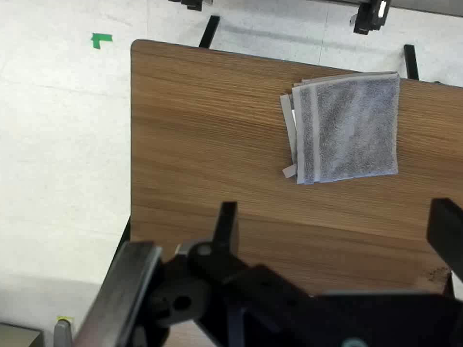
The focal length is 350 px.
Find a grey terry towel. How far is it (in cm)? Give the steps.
Position in the image: (345, 104)
Edges: (345, 76), (351, 178)
Apparent span = sqrt((351 - 345)**2 + (178 - 76)**2) = 102 px
Real span ~ 17.3 cm
Depth = focal length * real span / apparent span = 350 * 17.3 / 102 = 59.4 cm
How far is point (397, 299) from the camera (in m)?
0.094
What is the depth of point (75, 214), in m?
1.573
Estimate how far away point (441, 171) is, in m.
0.609
